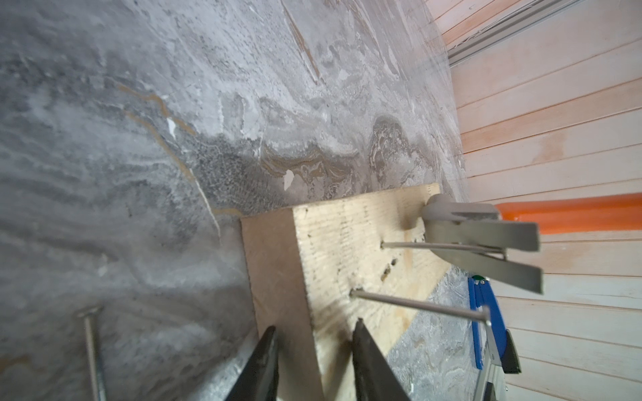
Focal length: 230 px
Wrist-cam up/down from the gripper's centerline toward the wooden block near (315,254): Up
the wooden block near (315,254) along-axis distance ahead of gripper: 0.6 cm
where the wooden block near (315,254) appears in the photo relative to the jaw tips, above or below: Above
